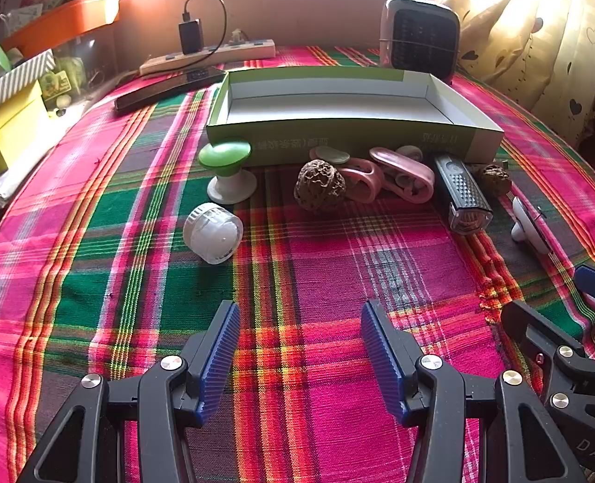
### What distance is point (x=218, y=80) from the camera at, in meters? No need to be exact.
0.34 meters

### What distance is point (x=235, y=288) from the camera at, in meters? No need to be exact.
0.14 meters

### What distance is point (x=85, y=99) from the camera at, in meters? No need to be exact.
0.40 meters

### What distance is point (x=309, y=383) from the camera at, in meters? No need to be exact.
0.11 meters

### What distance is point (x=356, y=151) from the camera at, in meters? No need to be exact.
0.20 meters

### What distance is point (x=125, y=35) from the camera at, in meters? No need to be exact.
0.45 meters

